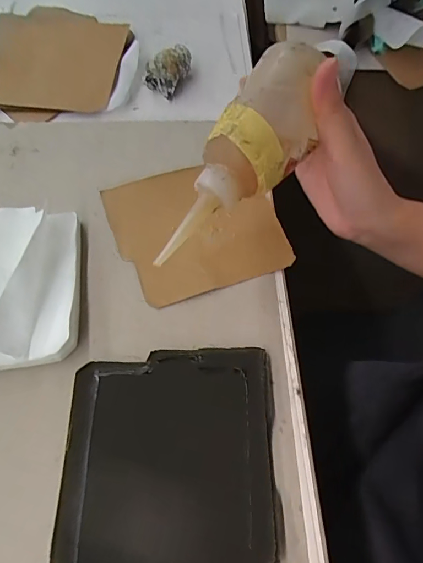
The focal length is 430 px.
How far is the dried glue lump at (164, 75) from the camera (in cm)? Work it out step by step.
Endpoints: (184, 45), (152, 91)
Actual span ≈ 5.7 cm
Apparent span = √((184 - 152)² + (91 - 45)²) = 56 px
Depth = focal length × actual span / apparent span = 430 × 5.7 / 56 = 43.8 cm
